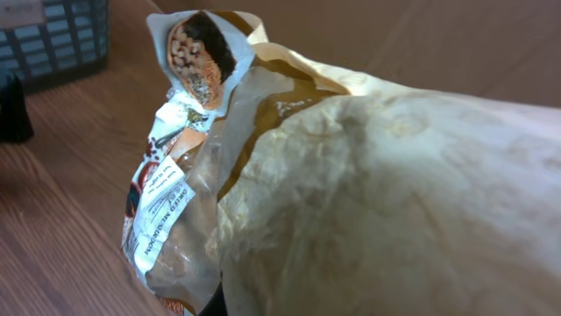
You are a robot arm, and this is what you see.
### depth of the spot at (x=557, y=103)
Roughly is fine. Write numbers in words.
Twelve inches

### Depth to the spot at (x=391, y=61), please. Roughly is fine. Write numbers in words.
Sixteen inches

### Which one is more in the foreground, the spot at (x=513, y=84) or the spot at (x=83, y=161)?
The spot at (x=513, y=84)

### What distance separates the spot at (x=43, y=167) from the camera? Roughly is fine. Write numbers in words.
Sixteen inches

